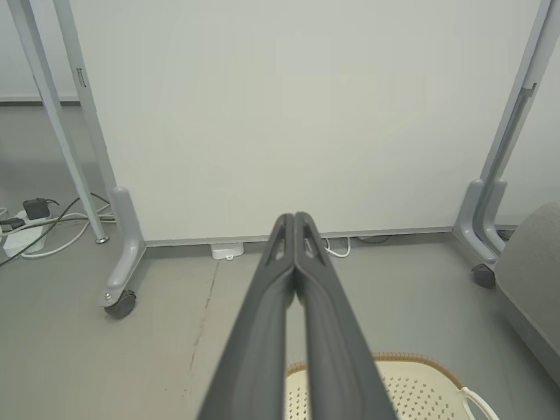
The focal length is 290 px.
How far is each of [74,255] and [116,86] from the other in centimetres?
55.0

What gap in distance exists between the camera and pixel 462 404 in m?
0.372

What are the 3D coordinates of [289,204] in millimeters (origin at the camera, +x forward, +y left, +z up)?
(764, -27, 16)

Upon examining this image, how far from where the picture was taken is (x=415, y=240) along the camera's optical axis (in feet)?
3.008

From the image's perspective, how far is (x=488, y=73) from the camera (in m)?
0.608

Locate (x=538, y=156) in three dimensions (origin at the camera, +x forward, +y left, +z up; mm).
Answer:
(724, -725, 151)

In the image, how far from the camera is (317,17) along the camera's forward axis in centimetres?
54.3

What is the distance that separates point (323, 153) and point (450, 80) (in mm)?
337

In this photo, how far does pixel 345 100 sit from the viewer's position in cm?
62.9

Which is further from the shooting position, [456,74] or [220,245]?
[220,245]

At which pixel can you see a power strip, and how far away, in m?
[24, 240], 0.907 m

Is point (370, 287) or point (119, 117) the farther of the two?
point (370, 287)

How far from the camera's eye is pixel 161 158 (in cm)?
68.5

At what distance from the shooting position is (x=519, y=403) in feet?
1.604

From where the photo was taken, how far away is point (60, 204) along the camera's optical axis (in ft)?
3.675

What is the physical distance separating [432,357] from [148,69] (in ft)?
2.743

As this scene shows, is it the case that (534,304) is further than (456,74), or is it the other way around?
(456,74)

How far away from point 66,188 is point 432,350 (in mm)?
1417
